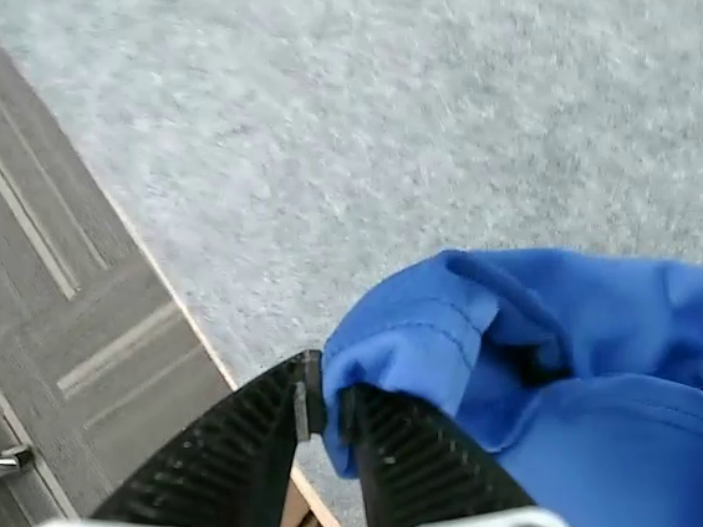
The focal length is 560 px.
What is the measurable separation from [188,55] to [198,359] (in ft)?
2.79

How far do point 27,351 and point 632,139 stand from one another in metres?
1.17

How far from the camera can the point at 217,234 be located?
26.7 centimetres

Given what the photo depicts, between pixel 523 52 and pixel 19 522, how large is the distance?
1.30m

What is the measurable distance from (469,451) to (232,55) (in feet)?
0.72

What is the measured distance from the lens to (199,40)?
26.1 centimetres

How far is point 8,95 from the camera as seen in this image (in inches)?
41.99

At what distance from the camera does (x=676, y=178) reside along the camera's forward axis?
0.757 ft

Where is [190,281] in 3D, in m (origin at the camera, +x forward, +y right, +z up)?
(0.271, -0.077, -0.009)

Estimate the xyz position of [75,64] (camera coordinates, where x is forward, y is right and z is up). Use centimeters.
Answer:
(27.3, -13.3, 9.6)

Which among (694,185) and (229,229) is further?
(229,229)

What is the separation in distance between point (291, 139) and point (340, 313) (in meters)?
0.08

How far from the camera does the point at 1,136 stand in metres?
1.08

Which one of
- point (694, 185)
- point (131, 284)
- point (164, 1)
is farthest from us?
point (131, 284)

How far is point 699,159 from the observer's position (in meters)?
0.23

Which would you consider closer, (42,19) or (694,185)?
(694,185)

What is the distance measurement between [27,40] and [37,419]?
40.94 inches

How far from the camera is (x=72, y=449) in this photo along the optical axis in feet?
3.62

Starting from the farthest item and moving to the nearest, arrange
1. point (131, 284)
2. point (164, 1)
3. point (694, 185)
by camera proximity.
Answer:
point (131, 284) → point (164, 1) → point (694, 185)

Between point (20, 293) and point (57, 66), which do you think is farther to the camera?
point (20, 293)

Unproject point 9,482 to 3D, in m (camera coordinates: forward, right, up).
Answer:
(1.123, -0.681, -0.437)

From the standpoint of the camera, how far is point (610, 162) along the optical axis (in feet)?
0.77

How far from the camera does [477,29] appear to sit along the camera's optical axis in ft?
0.79
